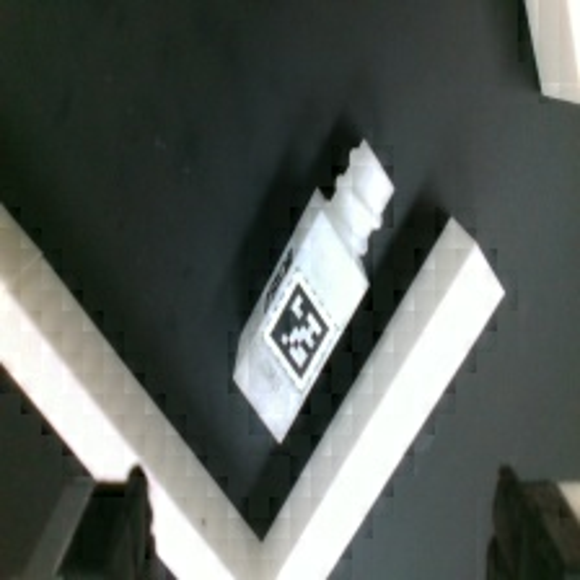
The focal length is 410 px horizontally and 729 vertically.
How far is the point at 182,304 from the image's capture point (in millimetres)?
218

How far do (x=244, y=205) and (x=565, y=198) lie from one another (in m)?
0.166

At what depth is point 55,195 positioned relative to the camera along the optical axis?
20.7 cm

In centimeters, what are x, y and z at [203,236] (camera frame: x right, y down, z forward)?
(-4.7, -1.4, 21.1)

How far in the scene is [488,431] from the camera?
235 millimetres

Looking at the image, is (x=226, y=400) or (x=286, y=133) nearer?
(x=286, y=133)

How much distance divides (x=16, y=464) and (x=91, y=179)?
10.6 centimetres

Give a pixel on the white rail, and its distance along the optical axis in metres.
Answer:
(156, 428), 0.218 metres

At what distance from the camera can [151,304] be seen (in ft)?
0.713

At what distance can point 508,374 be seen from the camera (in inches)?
9.01

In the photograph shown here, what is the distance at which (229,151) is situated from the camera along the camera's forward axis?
0.204 meters

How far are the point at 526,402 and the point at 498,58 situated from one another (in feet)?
0.360

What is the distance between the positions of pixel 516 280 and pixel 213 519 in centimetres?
17.8

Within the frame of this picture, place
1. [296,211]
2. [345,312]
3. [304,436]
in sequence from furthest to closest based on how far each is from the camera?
[304,436], [296,211], [345,312]

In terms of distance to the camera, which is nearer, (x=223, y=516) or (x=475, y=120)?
(x=475, y=120)

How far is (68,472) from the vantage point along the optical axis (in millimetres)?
234

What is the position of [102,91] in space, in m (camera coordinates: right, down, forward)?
(-0.093, -0.053, 0.198)

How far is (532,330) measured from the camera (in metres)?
0.225
